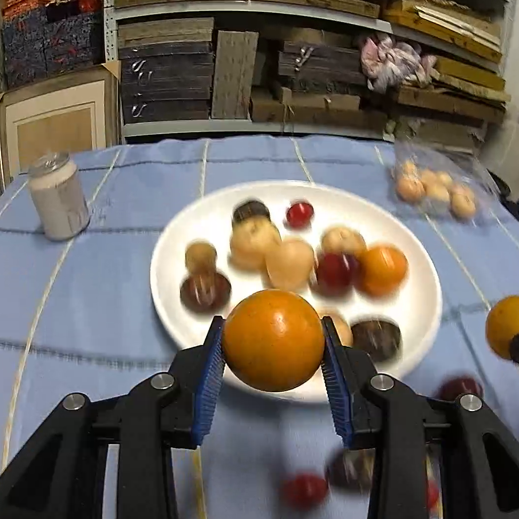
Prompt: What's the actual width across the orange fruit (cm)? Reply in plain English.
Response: The true width of the orange fruit is 3.5 cm.

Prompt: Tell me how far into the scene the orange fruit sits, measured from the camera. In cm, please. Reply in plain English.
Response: The distance between the lens and the orange fruit is 9.2 cm.

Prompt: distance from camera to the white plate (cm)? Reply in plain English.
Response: In this image, the depth of the white plate is roughly 26.1 cm.

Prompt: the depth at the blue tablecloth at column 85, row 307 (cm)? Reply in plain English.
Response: The camera sees the blue tablecloth at a depth of 23.6 cm.

